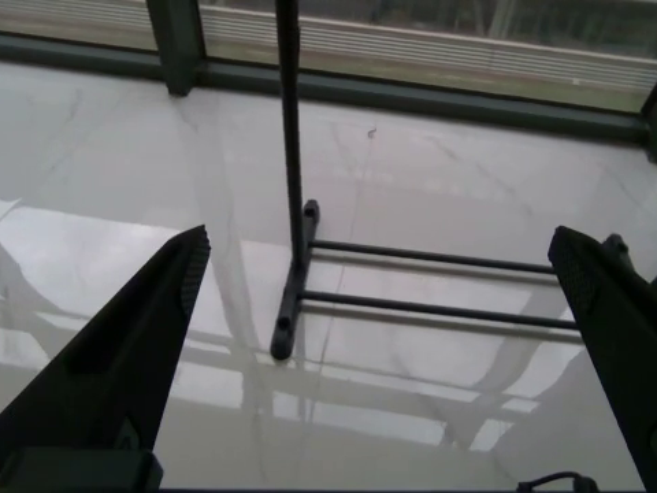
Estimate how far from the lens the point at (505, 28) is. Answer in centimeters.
126.3 cm.
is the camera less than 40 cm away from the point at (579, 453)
No.
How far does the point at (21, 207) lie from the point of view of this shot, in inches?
41.4 in.
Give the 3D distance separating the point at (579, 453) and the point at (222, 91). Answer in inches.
53.1 in.
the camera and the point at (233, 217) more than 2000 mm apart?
No.
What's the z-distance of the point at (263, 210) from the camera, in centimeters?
108.2 cm.
